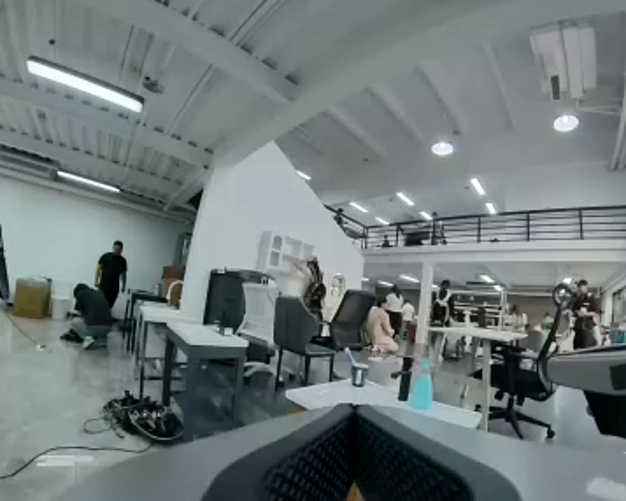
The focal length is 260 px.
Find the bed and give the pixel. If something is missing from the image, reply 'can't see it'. can't see it
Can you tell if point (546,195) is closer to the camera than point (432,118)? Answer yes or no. Yes
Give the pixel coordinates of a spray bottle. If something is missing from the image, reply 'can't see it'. (419,386)
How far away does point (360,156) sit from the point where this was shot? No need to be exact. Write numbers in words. Eight hundred fifty-two centimetres
